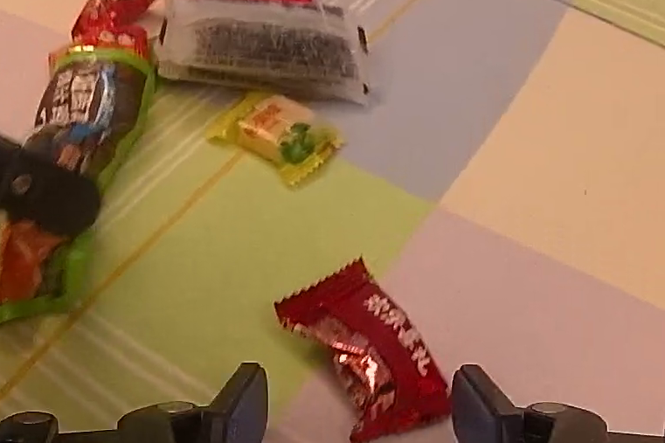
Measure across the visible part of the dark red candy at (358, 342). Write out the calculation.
Actual span ≈ 5.1 cm
Opposite edges: (321, 280), (411, 431)
Span in pixels = √((411 − 321)² + (431 − 280)²) = 176 px
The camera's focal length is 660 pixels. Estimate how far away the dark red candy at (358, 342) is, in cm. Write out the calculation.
Depth = focal length × actual span / span in pixels = 660 × 5.1 / 176 = 19.1 cm
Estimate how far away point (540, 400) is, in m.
0.187
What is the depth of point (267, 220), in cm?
22.1
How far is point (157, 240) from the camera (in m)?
0.212
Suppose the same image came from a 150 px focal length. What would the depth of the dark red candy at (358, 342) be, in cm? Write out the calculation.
Depth = focal length × actual span / span in pixels = 150 × 5.1 / 176 = 4.3 cm
